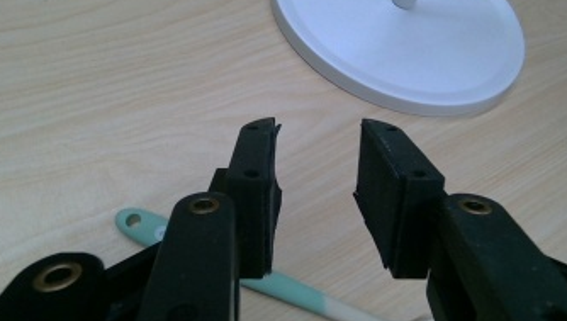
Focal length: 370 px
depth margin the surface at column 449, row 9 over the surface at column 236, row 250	22.4cm
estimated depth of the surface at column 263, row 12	27.0cm
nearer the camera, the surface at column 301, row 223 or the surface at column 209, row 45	the surface at column 301, row 223
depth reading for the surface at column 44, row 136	19.7cm
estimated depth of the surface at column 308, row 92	24.1cm
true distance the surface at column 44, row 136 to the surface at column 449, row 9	30.1cm
